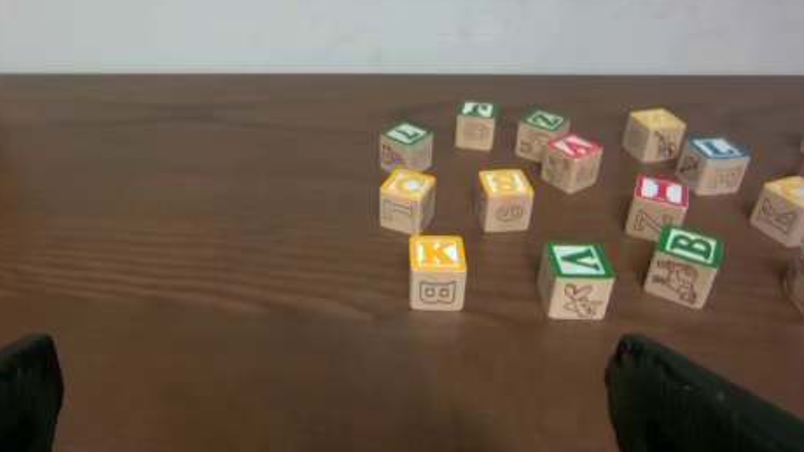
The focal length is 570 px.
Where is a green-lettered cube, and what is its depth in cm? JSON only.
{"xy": [687, 252], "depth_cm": 30.8}
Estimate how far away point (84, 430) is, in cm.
26.8
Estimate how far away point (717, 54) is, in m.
0.563
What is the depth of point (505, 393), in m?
0.274
